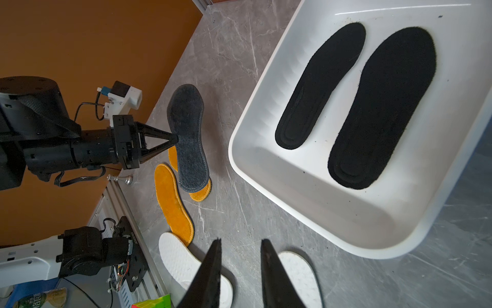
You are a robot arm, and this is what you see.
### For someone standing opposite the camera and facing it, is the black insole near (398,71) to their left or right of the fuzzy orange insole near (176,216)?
left

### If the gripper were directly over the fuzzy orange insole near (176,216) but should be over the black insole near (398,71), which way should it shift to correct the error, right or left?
right

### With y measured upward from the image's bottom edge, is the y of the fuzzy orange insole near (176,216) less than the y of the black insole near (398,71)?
yes

